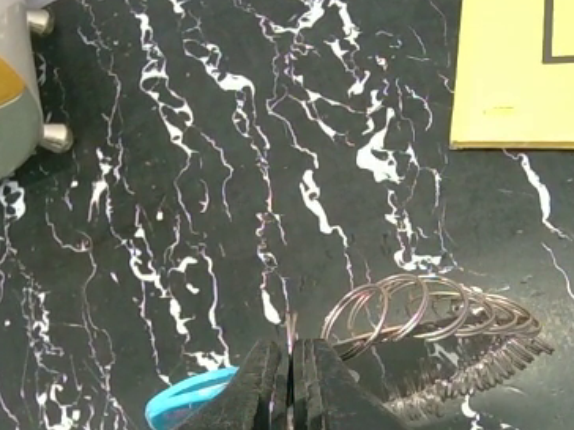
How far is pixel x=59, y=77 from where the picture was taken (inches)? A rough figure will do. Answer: 23
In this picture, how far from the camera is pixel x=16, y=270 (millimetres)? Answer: 518
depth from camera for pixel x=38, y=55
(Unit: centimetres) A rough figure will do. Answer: 59
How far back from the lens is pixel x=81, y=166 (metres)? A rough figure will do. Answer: 0.53
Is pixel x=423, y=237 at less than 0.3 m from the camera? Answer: no
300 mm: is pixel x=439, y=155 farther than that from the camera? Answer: yes
